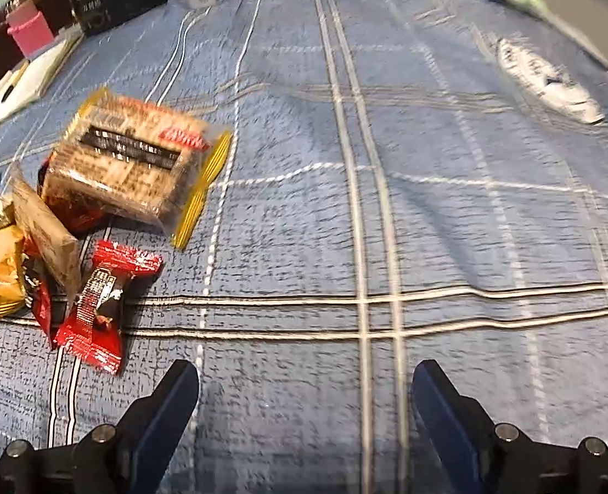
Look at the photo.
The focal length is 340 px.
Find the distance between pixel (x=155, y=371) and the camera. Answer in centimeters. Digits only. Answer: 13.2
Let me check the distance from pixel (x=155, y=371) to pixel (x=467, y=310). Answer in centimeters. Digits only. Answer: 14.2
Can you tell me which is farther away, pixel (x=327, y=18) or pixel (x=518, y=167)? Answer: pixel (x=327, y=18)
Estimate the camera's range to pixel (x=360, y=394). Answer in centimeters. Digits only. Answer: 12.4
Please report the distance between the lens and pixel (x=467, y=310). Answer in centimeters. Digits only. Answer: 13.7
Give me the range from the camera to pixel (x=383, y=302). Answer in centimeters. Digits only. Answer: 14.2
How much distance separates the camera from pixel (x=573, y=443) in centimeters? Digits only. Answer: 9.9
